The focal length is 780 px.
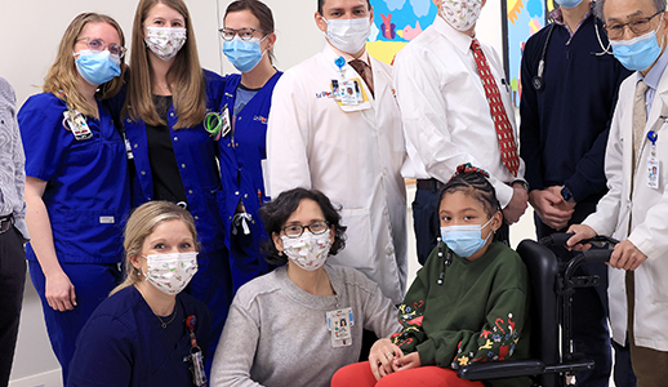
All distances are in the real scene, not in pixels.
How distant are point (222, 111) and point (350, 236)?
28.3 inches

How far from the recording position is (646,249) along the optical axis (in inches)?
82.8

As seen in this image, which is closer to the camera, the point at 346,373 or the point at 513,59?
the point at 346,373

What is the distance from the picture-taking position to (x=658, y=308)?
2.24 metres

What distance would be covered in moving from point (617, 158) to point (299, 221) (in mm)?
1058

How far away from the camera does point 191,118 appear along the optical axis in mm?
2817

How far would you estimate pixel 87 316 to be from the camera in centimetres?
281

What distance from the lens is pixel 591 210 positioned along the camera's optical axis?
8.85ft

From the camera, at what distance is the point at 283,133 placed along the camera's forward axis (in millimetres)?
2576

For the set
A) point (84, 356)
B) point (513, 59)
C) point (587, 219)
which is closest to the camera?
point (84, 356)

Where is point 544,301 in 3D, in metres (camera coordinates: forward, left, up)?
(2.05, -0.57, -0.29)

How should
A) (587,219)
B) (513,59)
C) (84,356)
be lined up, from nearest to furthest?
1. (84,356)
2. (587,219)
3. (513,59)

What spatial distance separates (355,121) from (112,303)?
0.99m

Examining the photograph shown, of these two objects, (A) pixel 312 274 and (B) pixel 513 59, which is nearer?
(A) pixel 312 274

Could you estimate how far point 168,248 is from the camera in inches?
85.2

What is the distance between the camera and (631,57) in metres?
2.26

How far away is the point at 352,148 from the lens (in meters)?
2.62

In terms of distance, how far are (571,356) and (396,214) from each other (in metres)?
0.89

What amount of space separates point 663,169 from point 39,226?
2.05 m

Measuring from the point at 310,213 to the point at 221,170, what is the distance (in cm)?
71

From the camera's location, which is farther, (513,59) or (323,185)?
(513,59)

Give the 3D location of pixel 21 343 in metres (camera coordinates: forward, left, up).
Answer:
(3.26, 1.26, -0.61)

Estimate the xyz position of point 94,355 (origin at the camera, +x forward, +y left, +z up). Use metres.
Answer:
(2.05, 0.61, -0.42)
